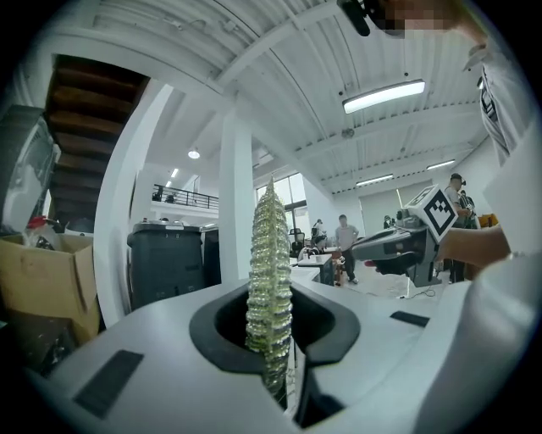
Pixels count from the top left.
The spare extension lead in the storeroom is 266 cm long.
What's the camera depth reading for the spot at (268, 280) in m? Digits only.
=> 0.07
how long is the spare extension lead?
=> The spare extension lead is 266 cm long.
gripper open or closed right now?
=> It looks closed, with the ribbed translucent parts together in the middle.
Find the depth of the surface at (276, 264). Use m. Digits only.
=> 0.07
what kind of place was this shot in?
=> Indoor workshop or lab space
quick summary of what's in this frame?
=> Fisheye view past a ribbed, translucent yellow-green piece on a pale gripper body, with people, a dark bin, a cardboard box and a hand-held device with a black-and-white marker in a big white room.
